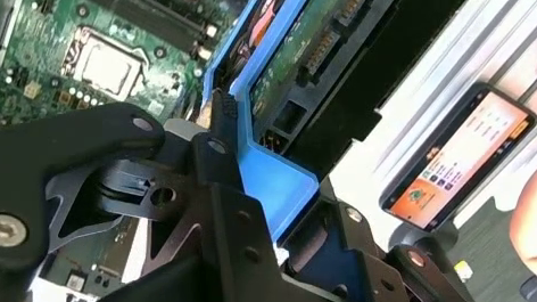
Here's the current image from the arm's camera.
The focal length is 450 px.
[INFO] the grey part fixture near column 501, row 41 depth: 41.9 centimeters
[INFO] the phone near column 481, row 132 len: 16.3 centimeters
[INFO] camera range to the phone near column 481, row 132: 45.2 centimeters
